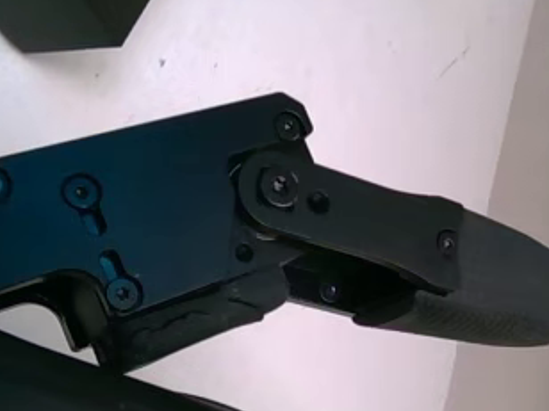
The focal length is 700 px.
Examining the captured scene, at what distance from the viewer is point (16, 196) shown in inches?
3.03

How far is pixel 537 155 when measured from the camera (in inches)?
32.37

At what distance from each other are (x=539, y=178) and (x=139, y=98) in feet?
2.071

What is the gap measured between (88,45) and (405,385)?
0.464m

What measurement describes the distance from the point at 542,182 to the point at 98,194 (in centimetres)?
79.6

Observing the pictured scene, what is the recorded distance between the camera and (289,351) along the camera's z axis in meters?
0.414

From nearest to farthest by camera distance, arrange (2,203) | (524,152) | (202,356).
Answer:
(2,203), (202,356), (524,152)

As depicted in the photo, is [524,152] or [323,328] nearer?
[323,328]

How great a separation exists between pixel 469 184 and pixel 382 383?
10.75 inches

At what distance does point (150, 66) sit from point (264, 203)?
220 millimetres

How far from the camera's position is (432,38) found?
23.63 inches

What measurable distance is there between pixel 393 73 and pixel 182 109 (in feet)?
0.835

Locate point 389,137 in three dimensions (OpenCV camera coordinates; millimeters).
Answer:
(87, -50, 529)

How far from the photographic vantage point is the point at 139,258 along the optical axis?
0.266 feet

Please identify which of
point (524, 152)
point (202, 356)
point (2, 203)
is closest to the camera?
point (2, 203)

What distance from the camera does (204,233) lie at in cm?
8.6

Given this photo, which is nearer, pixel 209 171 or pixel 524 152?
pixel 209 171

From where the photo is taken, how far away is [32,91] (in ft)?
0.807

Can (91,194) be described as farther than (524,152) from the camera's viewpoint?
No

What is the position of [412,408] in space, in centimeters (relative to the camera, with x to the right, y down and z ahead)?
(12.7, 18.6, 62.1)

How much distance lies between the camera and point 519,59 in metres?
0.884

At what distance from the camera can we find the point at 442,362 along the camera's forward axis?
699 mm

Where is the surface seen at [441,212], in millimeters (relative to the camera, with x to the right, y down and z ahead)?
(24, 1, 100)
